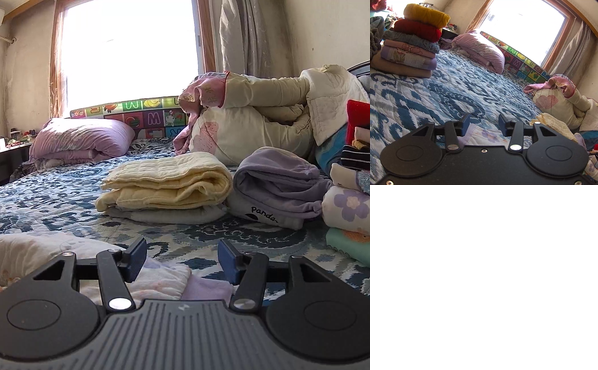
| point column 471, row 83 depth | 512 mm. |
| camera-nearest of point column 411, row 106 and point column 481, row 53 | Point column 411, row 106. |
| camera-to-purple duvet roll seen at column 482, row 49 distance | 1030 mm. |
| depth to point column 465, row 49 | 1104 mm. |
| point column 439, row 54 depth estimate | 652 mm. |
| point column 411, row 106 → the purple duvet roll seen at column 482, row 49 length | 965 mm. |
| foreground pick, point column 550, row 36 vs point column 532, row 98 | Point column 532, row 98. |
